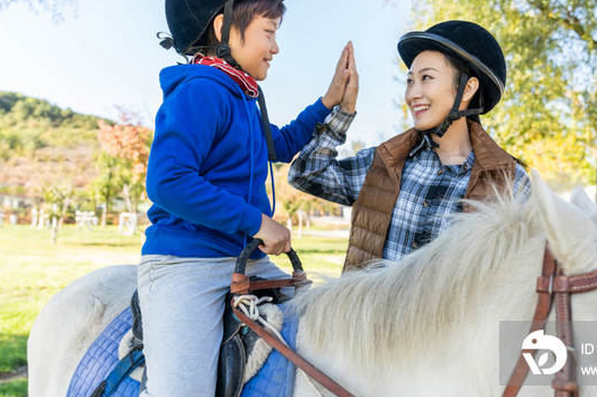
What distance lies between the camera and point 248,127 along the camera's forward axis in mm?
1985

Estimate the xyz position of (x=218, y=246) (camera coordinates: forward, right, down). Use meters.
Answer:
(1.88, -0.31, 0.19)

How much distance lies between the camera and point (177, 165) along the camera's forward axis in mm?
1662

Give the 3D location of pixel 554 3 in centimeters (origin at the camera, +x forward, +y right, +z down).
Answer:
(782, 440, -334)

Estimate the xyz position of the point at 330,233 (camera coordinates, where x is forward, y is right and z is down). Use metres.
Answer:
(44.16, 3.01, 3.30)

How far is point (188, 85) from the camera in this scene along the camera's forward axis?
1830mm

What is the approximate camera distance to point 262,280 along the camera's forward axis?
183 cm

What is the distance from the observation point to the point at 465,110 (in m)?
2.40

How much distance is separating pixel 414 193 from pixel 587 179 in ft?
40.7

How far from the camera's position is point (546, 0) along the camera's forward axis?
308 inches

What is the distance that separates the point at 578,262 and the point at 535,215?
0.62 feet

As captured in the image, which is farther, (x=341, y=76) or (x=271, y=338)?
(x=341, y=76)

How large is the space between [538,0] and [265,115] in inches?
308

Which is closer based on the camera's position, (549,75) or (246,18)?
(246,18)

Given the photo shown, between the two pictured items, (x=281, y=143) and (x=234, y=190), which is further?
(x=281, y=143)

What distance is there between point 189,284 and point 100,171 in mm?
39309

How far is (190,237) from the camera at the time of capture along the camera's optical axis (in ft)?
6.14

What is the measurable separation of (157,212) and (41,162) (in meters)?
86.7

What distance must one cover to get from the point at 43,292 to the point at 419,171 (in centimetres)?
1197

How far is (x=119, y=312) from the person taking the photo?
96.3 inches

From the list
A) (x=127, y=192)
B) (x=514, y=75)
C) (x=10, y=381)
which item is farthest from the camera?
(x=127, y=192)

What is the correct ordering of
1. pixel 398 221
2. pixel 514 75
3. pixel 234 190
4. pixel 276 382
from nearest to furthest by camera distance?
pixel 276 382 < pixel 234 190 < pixel 398 221 < pixel 514 75

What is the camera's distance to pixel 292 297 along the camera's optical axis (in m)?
1.82
